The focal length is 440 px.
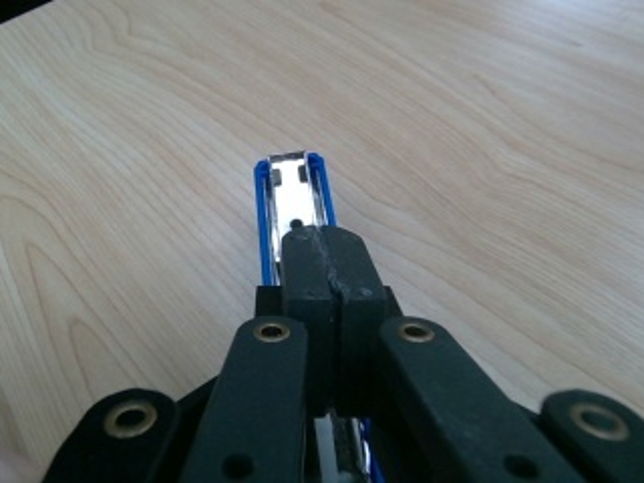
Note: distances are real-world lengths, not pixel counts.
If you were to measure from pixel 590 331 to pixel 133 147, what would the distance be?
0.693ft

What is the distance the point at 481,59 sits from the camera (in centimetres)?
24.4

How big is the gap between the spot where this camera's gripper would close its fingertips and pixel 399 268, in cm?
6.7

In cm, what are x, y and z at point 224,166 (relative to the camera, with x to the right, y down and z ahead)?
(-4.7, -3.6, 20.6)

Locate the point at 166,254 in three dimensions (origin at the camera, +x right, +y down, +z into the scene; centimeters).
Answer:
(-6.6, 0.5, 17.9)

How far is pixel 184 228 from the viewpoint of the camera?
18.6 centimetres

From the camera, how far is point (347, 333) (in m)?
0.08

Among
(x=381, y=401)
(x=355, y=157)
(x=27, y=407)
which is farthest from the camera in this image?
(x=355, y=157)

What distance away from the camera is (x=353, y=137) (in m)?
0.21

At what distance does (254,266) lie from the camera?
0.572 feet

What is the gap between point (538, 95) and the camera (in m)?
0.23

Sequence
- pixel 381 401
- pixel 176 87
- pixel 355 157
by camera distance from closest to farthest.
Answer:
1. pixel 381 401
2. pixel 355 157
3. pixel 176 87

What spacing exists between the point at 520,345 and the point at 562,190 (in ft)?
0.25

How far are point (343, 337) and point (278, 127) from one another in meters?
0.16

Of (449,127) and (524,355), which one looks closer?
(524,355)

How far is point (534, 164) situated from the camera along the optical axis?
200 millimetres

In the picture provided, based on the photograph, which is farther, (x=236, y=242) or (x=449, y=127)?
(x=449, y=127)

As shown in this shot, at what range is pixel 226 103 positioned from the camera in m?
0.23

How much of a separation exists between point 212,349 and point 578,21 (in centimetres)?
26.8

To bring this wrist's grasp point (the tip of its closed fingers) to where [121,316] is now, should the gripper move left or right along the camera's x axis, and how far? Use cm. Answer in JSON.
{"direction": "left", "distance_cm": 7.6}

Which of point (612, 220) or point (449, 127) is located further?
point (449, 127)

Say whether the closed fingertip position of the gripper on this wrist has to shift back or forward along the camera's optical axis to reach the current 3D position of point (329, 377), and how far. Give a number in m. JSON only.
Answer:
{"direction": "back", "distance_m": 0.029}

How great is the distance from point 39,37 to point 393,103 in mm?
247

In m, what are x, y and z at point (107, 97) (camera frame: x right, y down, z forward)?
(-0.123, -0.083, 0.241)

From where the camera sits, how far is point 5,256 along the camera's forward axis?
0.592 feet

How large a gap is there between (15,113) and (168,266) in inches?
6.07

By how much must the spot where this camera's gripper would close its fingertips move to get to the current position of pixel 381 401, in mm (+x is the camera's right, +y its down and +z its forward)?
(11, 21, -37)
